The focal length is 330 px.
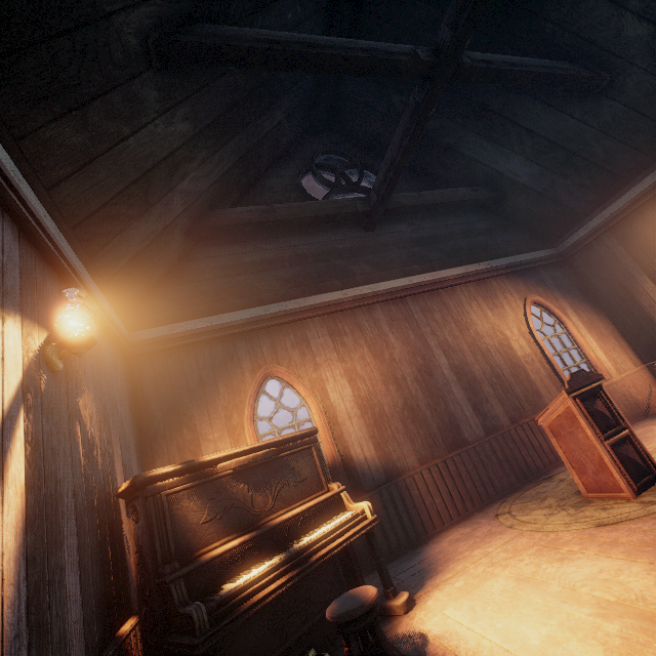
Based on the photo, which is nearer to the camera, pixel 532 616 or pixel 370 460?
pixel 532 616

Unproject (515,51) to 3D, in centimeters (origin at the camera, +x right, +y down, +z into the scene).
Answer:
(342, -504, 599)

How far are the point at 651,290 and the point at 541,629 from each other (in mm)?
7678

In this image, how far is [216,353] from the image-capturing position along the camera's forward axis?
516 cm

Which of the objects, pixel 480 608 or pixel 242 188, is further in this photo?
pixel 242 188

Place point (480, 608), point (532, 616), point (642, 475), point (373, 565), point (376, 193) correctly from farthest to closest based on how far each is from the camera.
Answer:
point (376, 193)
point (373, 565)
point (642, 475)
point (480, 608)
point (532, 616)

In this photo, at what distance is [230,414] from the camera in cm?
479

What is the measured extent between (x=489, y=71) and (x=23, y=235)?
6.04 metres

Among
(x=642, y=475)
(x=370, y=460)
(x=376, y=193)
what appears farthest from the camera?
(x=376, y=193)

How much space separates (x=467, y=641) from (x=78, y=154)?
5132 mm

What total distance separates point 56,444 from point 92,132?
2806mm

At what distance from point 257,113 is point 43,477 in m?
5.93

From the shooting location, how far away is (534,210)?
26.5ft

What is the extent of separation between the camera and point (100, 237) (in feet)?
12.5

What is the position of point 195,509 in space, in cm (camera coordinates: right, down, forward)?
(-110, 150, 271)

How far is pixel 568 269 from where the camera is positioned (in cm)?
817

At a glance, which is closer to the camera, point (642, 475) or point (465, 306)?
point (642, 475)

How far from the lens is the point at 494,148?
733 cm

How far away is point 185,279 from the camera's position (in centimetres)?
564

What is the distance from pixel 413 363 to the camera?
19.4 ft

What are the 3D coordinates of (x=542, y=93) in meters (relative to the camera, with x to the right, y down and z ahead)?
(4.12, -4.50, 6.30)

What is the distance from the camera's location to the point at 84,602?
211 centimetres

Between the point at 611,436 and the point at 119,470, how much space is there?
17.3ft
